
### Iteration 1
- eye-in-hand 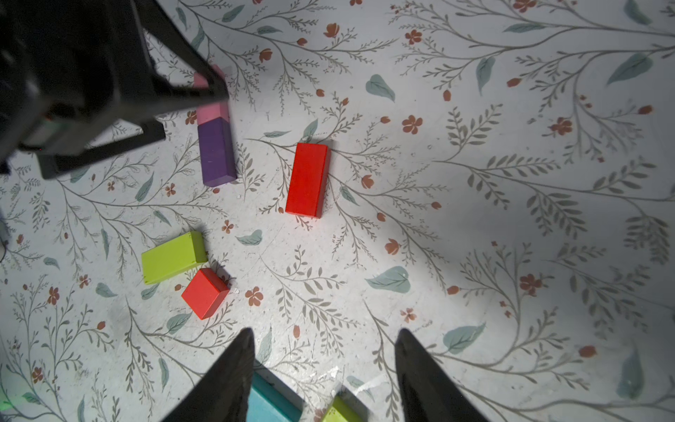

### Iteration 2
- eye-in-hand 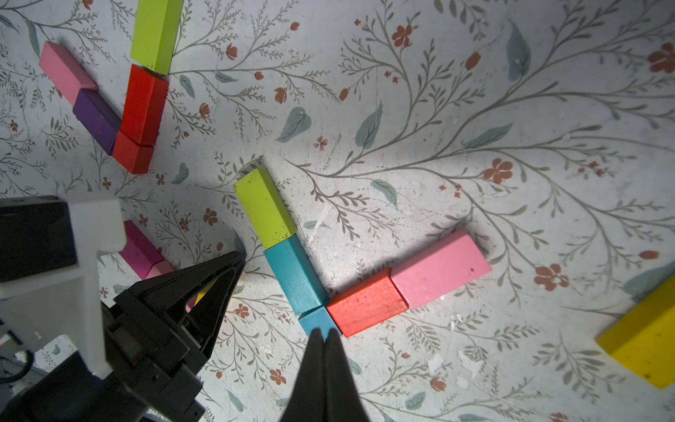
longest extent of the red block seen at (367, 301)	5.9 cm

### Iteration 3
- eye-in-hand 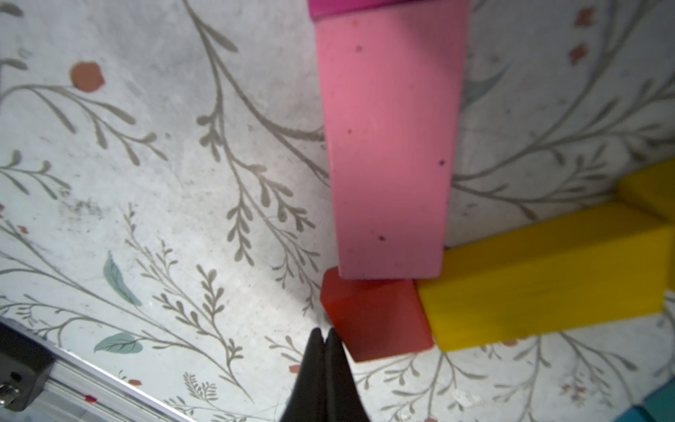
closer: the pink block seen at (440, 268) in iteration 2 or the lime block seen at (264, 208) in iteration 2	The pink block
